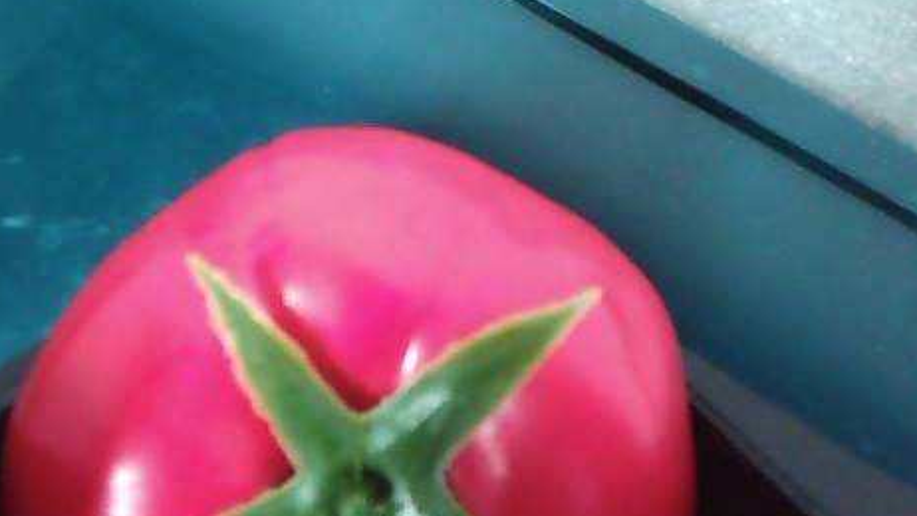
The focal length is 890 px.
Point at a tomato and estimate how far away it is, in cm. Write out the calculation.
Position in the image: (368, 257)
Endpoints: (30, 376), (681, 376)
Size in pixels = 681 − 30 = 651 px
Real size ≈ 7.4 cm
Depth = focal length × real size ÷ size in pixels = 890 × 7.4 ÷ 651 = 10.1 cm
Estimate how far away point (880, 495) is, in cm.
8.0
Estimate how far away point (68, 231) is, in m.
0.156
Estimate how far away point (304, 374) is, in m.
0.091
